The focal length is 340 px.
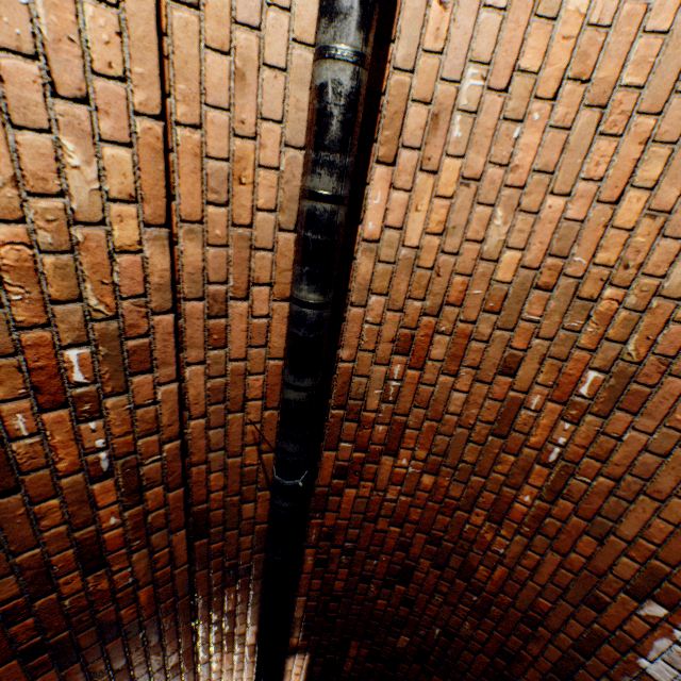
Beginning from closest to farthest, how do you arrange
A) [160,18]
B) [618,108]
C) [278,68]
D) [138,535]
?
[160,18] < [278,68] < [618,108] < [138,535]

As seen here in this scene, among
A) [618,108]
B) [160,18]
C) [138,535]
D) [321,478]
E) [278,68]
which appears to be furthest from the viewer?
[321,478]

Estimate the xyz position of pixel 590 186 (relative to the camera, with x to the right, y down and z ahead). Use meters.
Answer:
(1.02, -0.63, 1.39)

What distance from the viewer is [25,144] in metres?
0.87

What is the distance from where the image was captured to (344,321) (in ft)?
5.56

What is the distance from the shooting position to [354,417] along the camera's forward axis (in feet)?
6.49

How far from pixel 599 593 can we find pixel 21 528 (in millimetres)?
2884

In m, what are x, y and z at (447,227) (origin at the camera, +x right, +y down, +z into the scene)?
(0.48, -0.51, 1.52)

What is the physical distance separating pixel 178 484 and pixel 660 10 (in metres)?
2.68

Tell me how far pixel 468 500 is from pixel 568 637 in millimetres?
1069

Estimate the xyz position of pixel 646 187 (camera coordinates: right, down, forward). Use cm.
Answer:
(120, -60, 134)

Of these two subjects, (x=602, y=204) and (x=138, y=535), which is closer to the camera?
(x=602, y=204)

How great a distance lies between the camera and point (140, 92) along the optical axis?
3.18 feet

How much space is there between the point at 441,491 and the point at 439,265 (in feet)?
4.77

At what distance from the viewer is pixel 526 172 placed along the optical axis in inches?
55.6

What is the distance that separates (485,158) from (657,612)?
2.48 m

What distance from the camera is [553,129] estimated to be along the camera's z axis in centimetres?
134

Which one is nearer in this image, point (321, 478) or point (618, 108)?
point (618, 108)

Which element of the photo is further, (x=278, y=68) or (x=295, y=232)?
(x=295, y=232)

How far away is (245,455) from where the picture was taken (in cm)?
193

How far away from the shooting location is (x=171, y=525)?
176 cm

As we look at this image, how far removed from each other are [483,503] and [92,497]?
209 cm

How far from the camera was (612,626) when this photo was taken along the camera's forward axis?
6.47 ft
